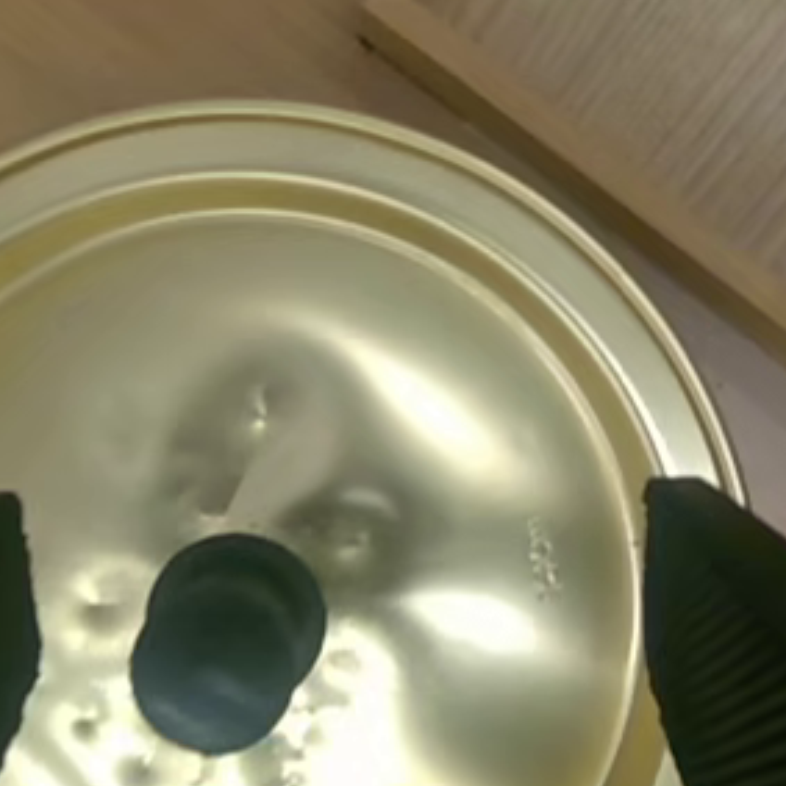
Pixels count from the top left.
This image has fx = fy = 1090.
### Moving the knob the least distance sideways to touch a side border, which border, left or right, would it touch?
Left.

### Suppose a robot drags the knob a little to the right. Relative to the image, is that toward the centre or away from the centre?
Toward the centre.

